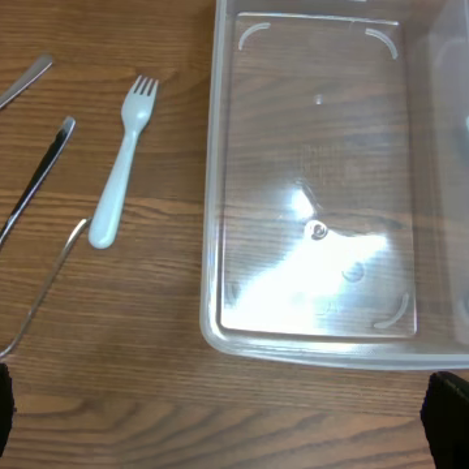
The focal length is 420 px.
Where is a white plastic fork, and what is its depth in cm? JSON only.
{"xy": [136, 111], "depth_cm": 36.7}
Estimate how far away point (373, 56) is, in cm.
39.1
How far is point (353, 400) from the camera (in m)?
0.324
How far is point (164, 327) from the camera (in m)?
0.333
